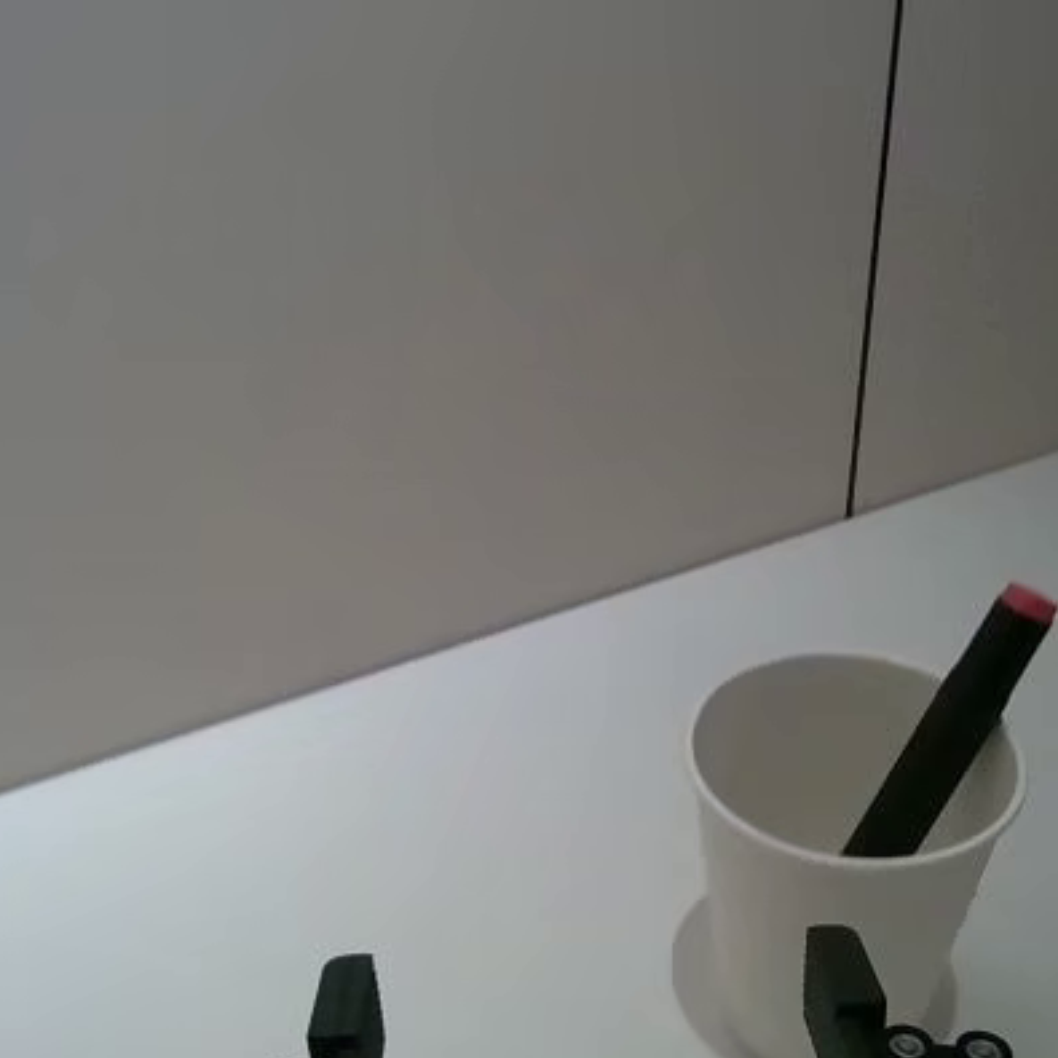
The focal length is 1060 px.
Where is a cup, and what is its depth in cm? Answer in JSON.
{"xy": [861, 871], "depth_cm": 25.2}
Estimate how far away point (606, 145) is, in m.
0.456
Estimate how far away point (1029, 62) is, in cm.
52.2
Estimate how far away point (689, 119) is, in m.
0.466
